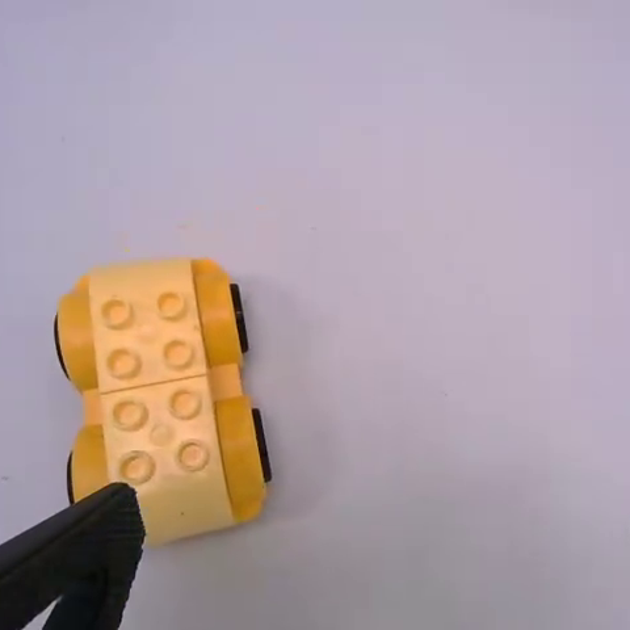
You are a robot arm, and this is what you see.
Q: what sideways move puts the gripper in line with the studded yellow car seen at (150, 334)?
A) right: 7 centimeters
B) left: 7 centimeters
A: B)
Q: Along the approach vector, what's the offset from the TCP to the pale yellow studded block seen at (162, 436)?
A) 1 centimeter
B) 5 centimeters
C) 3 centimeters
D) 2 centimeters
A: B)
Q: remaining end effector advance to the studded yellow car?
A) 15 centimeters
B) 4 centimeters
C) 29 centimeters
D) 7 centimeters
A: D)
